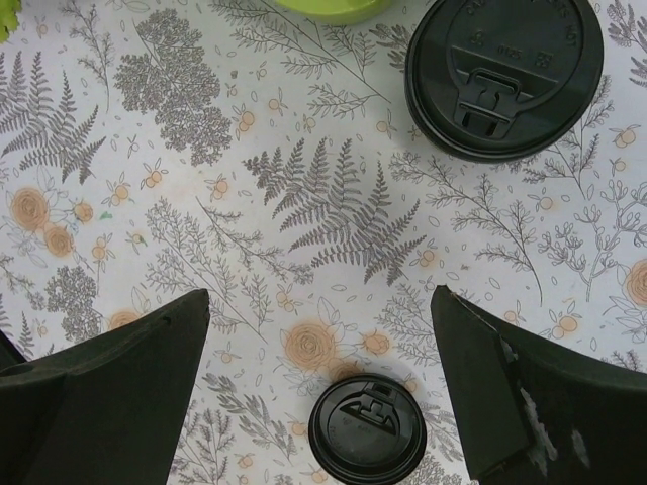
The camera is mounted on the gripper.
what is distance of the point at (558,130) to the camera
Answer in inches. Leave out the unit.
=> 7.3
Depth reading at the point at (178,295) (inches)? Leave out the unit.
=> 13.9
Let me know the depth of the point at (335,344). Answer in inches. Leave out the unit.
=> 13.1
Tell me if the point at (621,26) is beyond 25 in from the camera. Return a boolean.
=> False
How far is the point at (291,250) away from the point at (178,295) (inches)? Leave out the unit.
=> 4.4
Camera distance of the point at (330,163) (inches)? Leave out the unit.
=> 12.5
